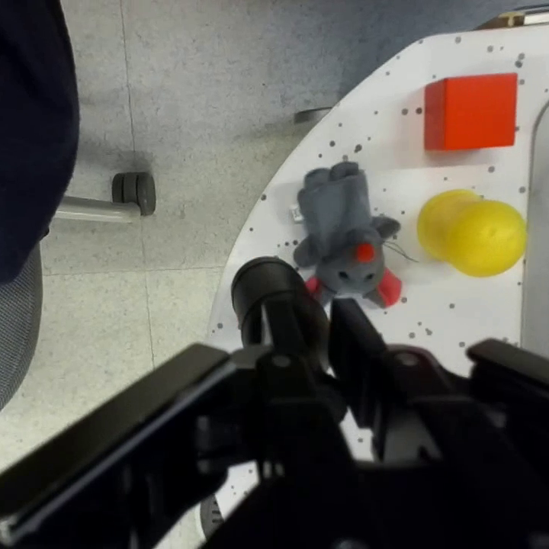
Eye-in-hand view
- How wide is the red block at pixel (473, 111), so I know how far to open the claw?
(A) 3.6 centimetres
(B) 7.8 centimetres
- A
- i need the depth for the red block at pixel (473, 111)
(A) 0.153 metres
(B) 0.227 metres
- B
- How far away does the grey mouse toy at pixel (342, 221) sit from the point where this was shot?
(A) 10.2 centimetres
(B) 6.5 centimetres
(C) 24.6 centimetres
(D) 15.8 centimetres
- C
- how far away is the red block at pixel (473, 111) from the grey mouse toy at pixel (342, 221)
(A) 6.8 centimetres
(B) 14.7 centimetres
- A
